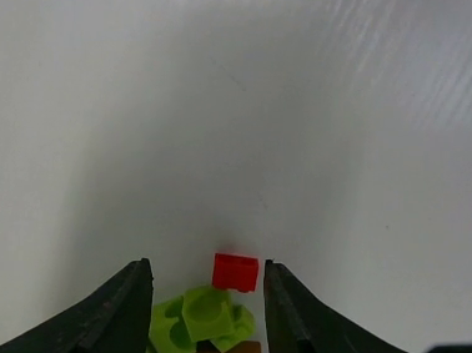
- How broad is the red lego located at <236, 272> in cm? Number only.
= 1.6
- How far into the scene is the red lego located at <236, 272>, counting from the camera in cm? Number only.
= 17.4
